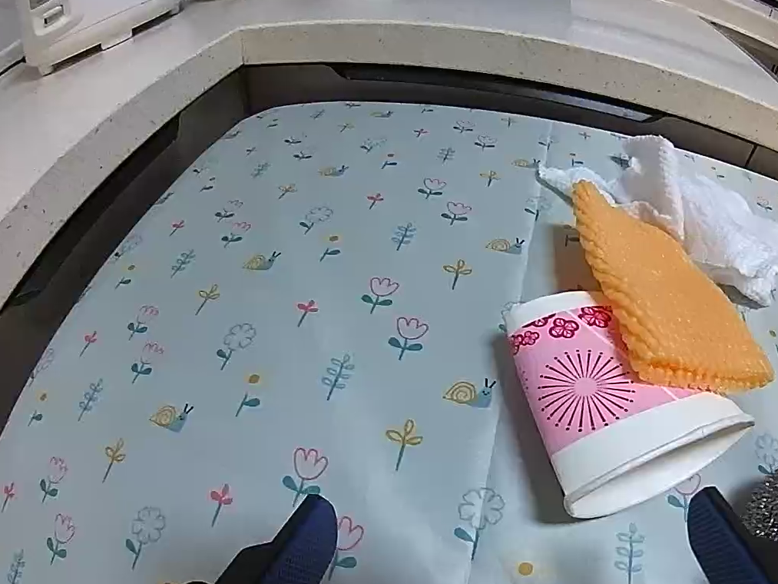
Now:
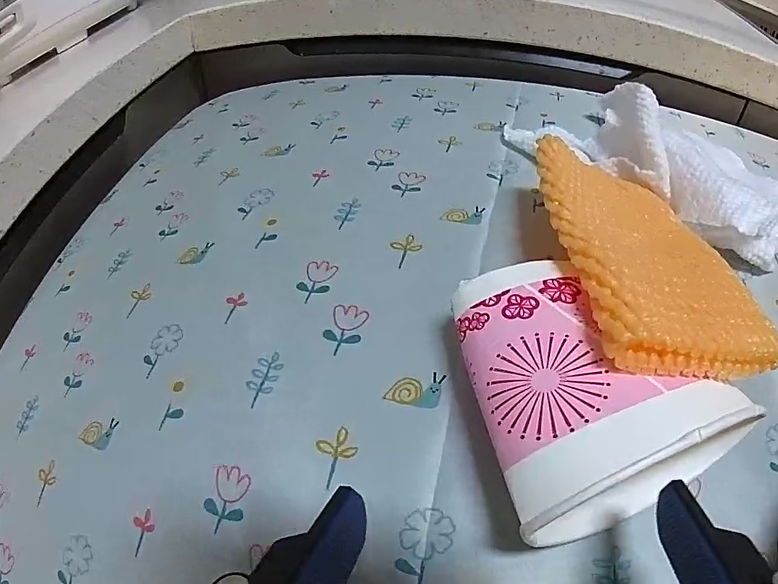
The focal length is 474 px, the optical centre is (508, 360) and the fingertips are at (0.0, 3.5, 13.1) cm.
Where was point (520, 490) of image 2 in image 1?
[564, 470]
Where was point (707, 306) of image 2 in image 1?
[711, 334]
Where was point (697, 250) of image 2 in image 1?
[704, 287]
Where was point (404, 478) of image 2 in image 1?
[460, 463]
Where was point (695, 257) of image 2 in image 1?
[702, 293]
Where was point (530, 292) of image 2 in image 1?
[571, 317]
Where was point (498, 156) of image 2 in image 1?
[534, 192]
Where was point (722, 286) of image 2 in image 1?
[723, 318]
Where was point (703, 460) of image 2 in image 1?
[706, 455]
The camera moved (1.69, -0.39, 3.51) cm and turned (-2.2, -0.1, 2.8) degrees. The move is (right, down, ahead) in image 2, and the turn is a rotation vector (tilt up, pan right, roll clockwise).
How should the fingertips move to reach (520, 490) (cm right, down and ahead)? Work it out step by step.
Same point in image 1: (564, 470)
Lens distortion: small
Without the rotation = (564, 470) rotated by (2.2, 0.1, -2.8) degrees = (569, 448)
Shift in x = 569 - 520 = 49 px
Pixels from centre = 569 - 508 = 61 px
Depth = (focal length × move right - pixels from centre × move ahead) / shift = (474 × 1.69 - 61 × 3.51) / 49 = (801.06 - 214.11) / 49 = 586.95 / 49 = 12.0 cm
Right of the camera = (x - centre x) × depth / focal length = (520 - 508) × 12.0 / 474 = 0.3 cm
Down from the camera = (y - centre y) × depth / focal length = (490 - 360) × 12.0 / 474 = 3.3 cm
From the fingertips = (right, down, depth) - fingertips = (0.3, 3.3, 12.0) - (0.0, 3.5, 13.1) = (0.3, -0.2, -1.1) cm
Is that point where the fingertips would close? yes
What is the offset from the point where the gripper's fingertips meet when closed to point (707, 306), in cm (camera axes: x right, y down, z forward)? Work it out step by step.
Same point in image 1: (711, 334)
Lens distortion: small
Without the rotation = (711, 334) rotated by (2.2, 0.1, -2.8) degrees = (711, 306)
Shift in x = 711 - 707 = 4 px, too small to triangulate
Depth ≈ 13.9 cm
Right of the camera ≈ 6.3 cm
Down from the camera ≈ -1.7 cm
From the fingertips = (right, down, depth) - fingertips = (6.3, -1.7, 13.9) - (0.0, 3.5, 13.1) = (6.3, -5.2, 0.8) cm
Is that point where the fingertips would close? no
